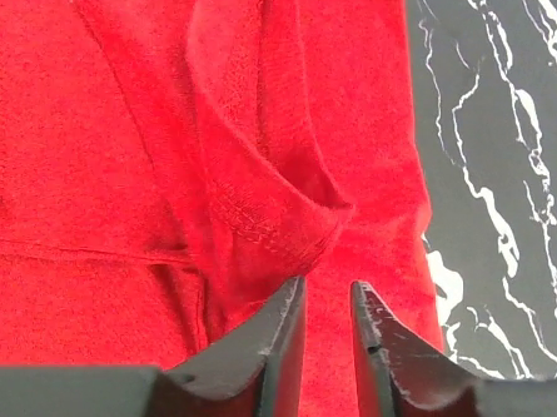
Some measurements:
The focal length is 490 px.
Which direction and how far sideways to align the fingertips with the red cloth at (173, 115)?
0.063 m left
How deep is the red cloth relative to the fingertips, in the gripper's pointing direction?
0.078 m
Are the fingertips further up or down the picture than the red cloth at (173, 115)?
down
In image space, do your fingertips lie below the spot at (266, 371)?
no
